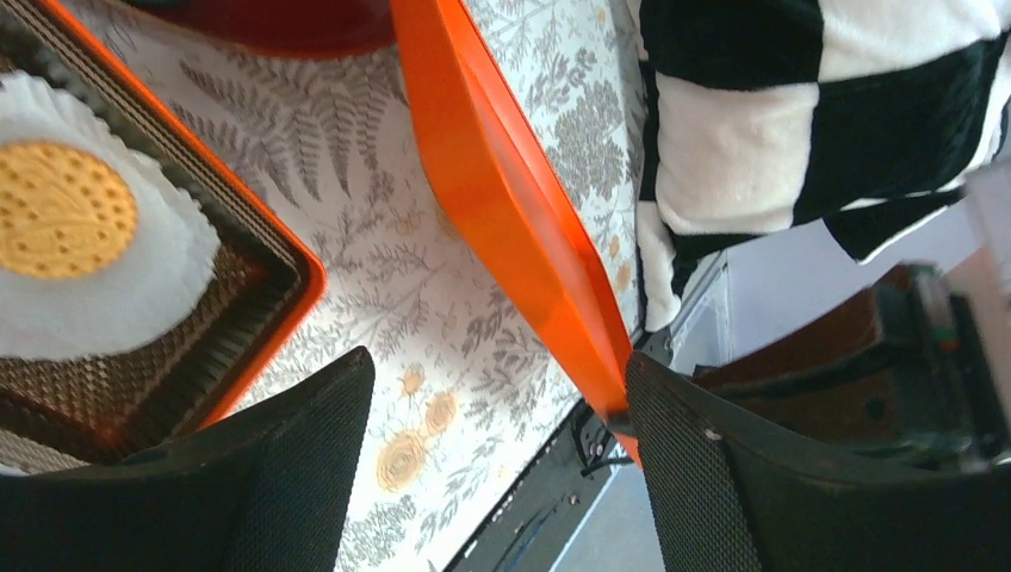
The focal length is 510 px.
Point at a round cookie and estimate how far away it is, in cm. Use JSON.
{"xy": [68, 207], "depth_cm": 18.3}
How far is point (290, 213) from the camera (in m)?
0.258
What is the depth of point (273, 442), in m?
0.086
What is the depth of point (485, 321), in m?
0.382
